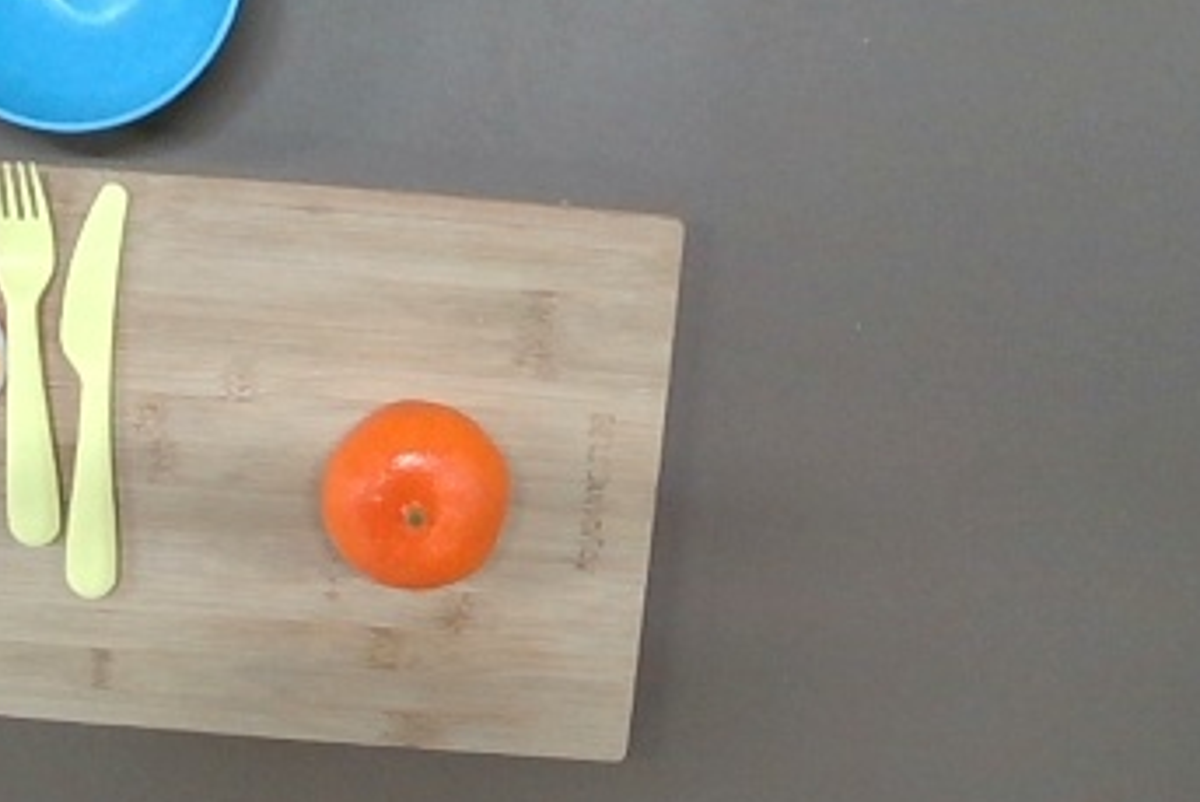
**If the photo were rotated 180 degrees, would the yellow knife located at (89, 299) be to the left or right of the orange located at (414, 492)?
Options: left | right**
right

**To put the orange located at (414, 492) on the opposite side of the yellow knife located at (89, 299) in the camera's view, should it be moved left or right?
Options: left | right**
left

